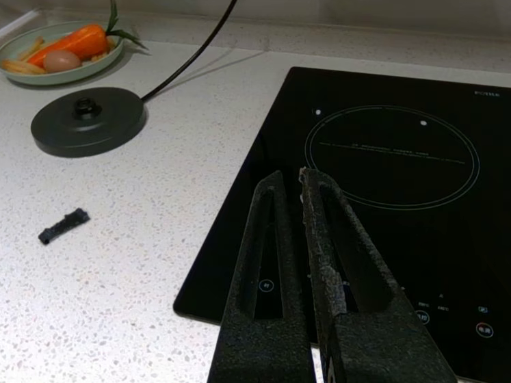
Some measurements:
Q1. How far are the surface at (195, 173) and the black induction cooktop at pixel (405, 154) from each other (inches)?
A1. About 9.3in.

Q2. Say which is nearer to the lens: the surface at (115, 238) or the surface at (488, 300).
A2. The surface at (488, 300).

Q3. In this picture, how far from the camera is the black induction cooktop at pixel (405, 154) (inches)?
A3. About 19.3in.

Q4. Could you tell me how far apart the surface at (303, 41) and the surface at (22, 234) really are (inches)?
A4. About 18.9in.

